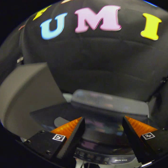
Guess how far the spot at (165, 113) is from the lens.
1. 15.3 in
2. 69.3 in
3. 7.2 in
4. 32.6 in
1
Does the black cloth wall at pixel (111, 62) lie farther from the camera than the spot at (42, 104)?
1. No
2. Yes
2
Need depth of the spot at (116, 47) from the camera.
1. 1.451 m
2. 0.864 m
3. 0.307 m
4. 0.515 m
4
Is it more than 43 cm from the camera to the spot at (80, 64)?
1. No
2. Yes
2
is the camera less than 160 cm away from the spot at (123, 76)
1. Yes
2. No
1
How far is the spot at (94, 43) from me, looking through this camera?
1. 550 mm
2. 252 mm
1
